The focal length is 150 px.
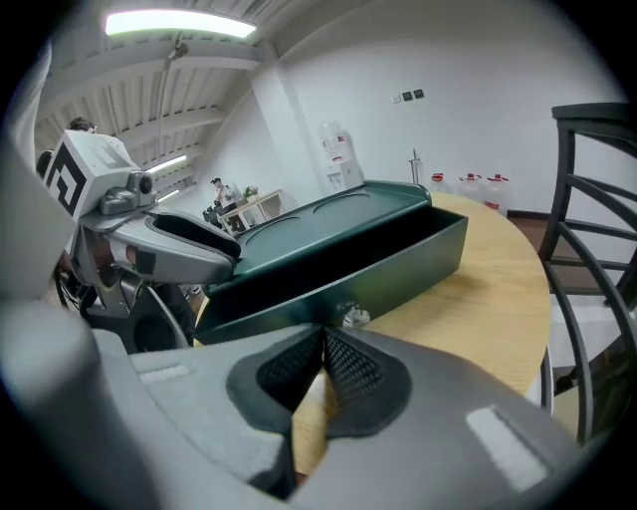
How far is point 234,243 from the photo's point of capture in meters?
0.143

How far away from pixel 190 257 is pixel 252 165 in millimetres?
3153

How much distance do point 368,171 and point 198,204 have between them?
6.130 m

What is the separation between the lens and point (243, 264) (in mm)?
135

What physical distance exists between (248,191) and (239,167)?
2.800ft

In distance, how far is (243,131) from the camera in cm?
203.9

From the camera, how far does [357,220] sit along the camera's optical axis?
0.451 ft

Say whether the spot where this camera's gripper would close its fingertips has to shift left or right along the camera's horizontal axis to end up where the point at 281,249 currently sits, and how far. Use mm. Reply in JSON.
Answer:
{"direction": "left", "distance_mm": 32}

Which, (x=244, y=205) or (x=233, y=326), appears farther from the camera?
(x=244, y=205)

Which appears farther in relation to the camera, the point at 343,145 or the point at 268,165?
the point at 268,165

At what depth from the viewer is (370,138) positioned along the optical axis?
4.362 feet

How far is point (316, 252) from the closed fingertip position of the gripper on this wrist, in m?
0.059

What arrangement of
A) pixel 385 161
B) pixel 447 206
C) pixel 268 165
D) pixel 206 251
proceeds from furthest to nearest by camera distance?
pixel 268 165 > pixel 385 161 > pixel 447 206 > pixel 206 251

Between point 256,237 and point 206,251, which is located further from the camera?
point 256,237

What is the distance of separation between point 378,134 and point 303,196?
122.7cm

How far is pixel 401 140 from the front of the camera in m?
1.191

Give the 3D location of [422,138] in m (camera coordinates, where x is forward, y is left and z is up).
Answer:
(1.077, -0.943, 1.116)

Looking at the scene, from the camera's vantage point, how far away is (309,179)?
1821mm

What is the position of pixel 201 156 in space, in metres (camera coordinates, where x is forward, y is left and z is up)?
(3.094, 3.423, 2.767)

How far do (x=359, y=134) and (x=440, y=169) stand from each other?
90.9cm

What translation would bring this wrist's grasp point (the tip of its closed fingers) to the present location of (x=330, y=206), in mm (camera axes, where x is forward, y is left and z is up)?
(91, -17, 119)

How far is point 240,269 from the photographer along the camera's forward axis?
0.127 metres

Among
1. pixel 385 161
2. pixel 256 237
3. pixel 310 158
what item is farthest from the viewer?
pixel 310 158

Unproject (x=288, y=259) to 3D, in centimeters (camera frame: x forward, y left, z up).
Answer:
(12.3, 3.0, -0.3)

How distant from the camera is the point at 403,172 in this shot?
4.524 feet

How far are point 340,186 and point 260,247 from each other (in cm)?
160.3
